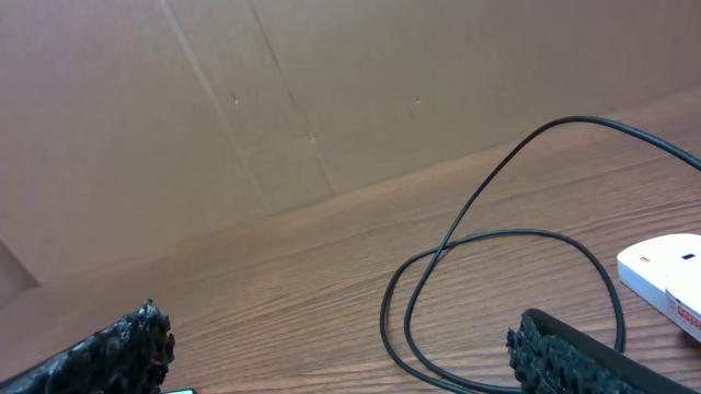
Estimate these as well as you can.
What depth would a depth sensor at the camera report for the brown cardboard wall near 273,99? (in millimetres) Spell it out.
six hundred ten millimetres
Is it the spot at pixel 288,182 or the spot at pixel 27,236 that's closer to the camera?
the spot at pixel 288,182
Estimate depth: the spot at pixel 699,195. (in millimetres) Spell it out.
three hundred thirty-five millimetres
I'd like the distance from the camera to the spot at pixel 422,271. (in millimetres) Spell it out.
three hundred ninety millimetres
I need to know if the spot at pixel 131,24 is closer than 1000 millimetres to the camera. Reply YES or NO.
YES
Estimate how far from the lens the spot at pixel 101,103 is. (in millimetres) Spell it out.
six hundred fifty-three millimetres
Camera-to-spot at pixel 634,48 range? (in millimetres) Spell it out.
five hundred six millimetres
